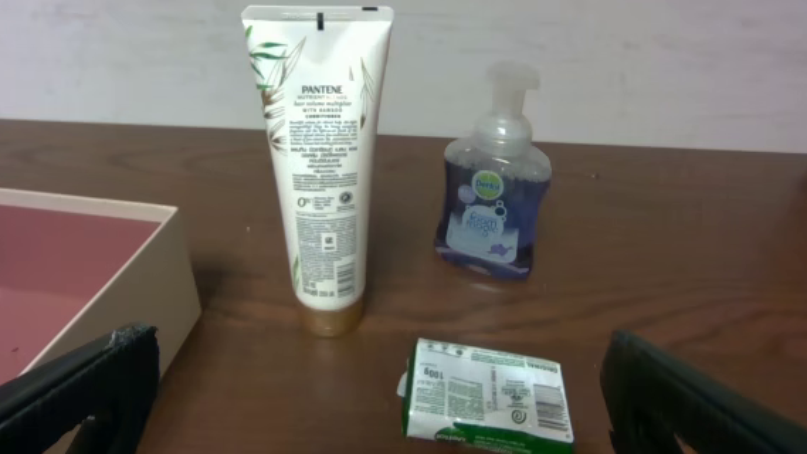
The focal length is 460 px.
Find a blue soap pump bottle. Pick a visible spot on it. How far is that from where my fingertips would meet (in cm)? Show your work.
Where the fingertips would meet: at (373, 365), depth ≈ 9.5 cm
Blue soap pump bottle: at (497, 168), depth ≈ 32.7 cm
Ahead = object depth - fingertip depth = 32.7 - 9.5 = 23.2 cm
Right of the fingertips ≈ 8.7 cm
Down from the fingertips ≈ -5.5 cm
Straight-line distance = sqrt(ahead^2 + right^2 + down^2) = sqrt(23.2^2 + 8.7^2 + (-5.5)^2) = 25.4 cm
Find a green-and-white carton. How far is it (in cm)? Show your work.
Location: (484, 395)
Edge pixels: (406, 386), (567, 413)
Apparent span = sqrt((567 - 406)^2 + (413 - 386)^2) = 163 px
Physical span ≈ 8.4 cm
Depth = focal length * physical span / apparent span = 460 * 8.4 / 163 = 23.7 cm
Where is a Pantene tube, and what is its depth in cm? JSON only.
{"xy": [316, 44], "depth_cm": 23.3}
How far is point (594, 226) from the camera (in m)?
0.44
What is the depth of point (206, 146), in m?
0.57
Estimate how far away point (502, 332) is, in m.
0.32
